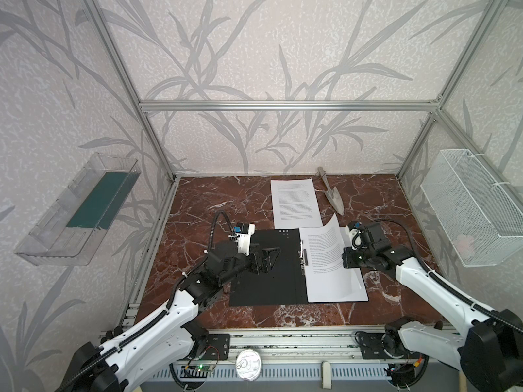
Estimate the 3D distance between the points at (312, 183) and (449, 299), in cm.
79.6
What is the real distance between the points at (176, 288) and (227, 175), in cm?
75.8
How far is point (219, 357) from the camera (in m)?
0.73
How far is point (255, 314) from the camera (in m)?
0.82
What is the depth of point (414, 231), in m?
1.04
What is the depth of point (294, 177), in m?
1.24
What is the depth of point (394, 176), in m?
1.26
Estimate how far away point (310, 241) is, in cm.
98.9
